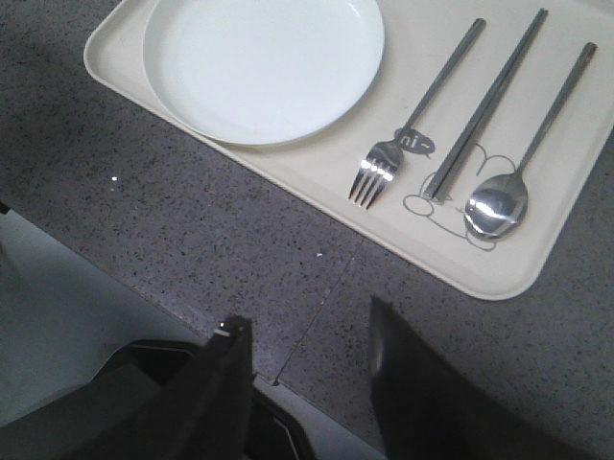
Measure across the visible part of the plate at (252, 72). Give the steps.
Real size ≈ 17.5 cm
Edges: (145, 72), (376, 72)
Apparent size = 376 - 145 = 231 px
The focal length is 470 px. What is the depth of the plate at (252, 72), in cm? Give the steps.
Depth = focal length × real size / apparent size = 470 × 17.5 / 231 = 35.6 cm
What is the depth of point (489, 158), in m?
0.340
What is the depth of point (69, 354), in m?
1.057
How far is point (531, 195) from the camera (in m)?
0.329
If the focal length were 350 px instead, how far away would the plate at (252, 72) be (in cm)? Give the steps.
Depth = focal length × real size / apparent size = 350 × 17.5 / 231 = 26.5 cm
